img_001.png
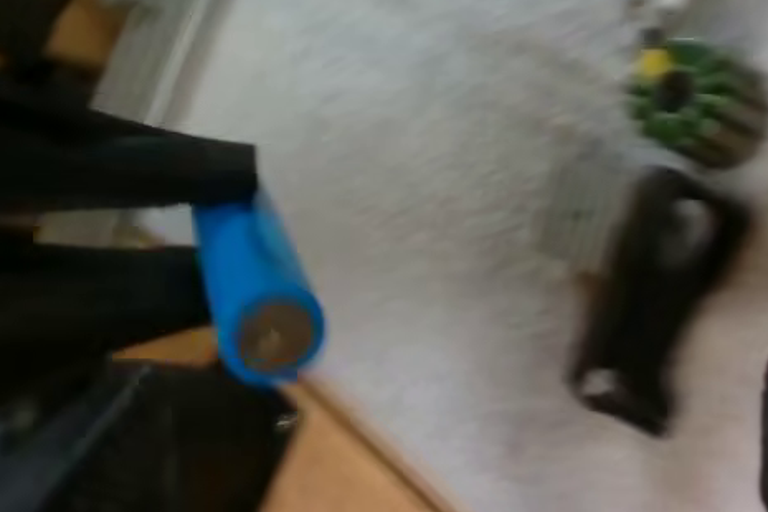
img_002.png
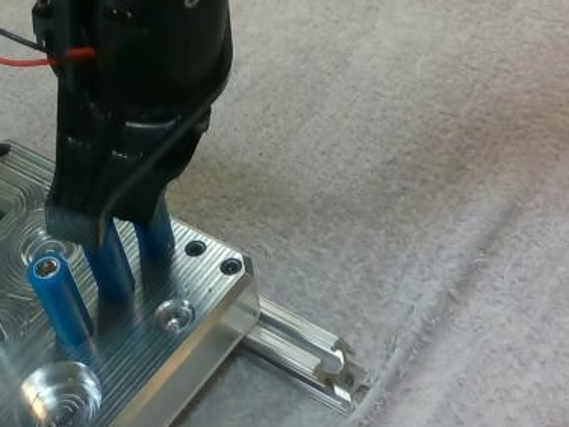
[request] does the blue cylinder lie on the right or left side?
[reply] Left
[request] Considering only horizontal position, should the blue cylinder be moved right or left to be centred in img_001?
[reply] Right
